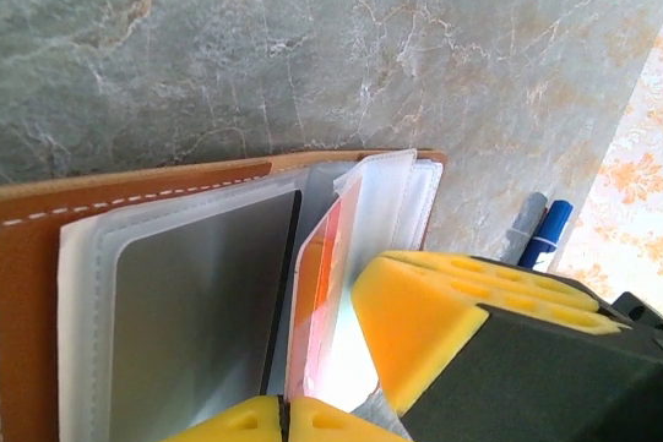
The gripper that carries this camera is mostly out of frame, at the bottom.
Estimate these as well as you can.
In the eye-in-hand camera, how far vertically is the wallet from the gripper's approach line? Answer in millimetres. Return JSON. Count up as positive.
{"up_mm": 33}
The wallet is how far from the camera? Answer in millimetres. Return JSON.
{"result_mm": 71}
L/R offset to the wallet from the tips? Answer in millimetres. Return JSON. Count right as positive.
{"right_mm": -23}
